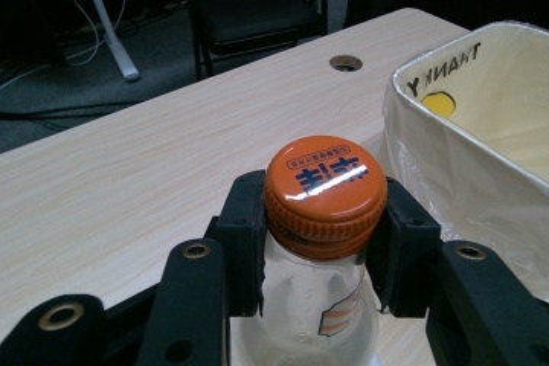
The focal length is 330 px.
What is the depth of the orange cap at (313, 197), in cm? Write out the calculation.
Real size: about 3.0 cm
Endpoints: (266, 197), (386, 197)
Size in the image = 386 - 266 = 120 px
Depth = focal length * real size / size in the image = 330 * 3.0 / 120 = 8.2 cm
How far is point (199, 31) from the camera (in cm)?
108.8
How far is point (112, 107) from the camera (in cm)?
146.5
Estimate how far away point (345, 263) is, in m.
0.086
